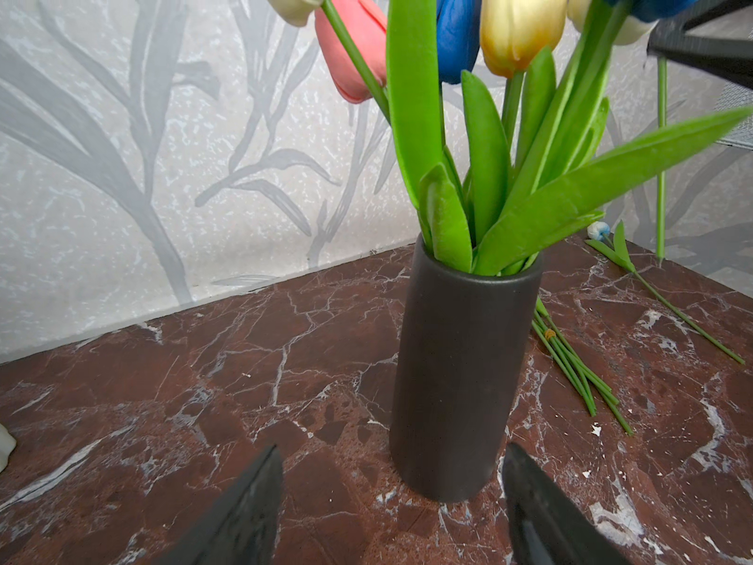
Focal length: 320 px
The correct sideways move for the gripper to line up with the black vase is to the right.
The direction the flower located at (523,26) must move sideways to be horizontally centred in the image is left.
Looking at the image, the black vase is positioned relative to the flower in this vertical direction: down.
